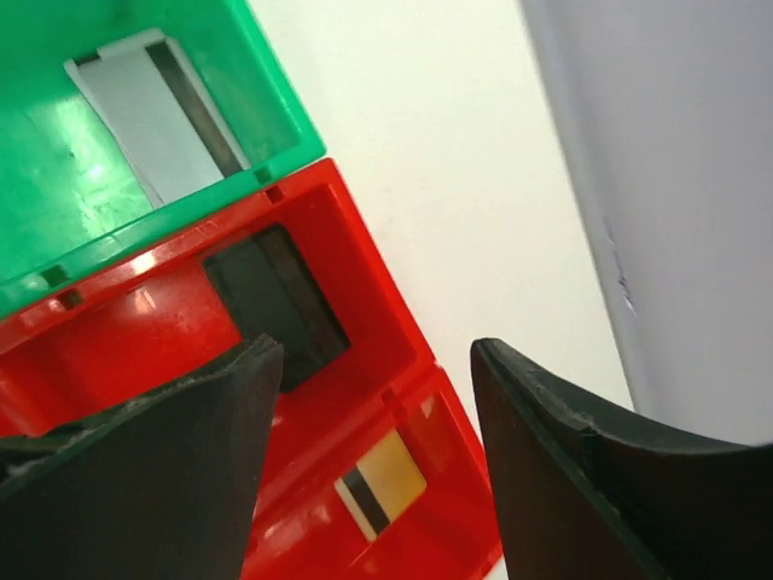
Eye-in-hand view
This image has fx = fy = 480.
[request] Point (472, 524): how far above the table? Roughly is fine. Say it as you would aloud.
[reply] Five centimetres
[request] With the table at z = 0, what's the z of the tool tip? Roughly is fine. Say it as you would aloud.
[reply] Fifteen centimetres
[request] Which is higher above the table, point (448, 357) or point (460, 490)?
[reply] Point (460, 490)
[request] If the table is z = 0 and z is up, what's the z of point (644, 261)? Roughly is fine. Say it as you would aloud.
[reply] Two centimetres
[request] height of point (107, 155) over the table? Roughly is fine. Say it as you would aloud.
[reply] Zero centimetres
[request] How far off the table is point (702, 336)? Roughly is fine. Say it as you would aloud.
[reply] Six centimetres
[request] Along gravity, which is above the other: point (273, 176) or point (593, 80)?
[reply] Point (273, 176)
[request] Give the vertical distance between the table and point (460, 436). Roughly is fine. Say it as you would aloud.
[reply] Seven centimetres
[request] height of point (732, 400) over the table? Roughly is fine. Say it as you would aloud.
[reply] Seven centimetres
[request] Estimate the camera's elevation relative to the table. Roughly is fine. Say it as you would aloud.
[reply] Twenty-eight centimetres
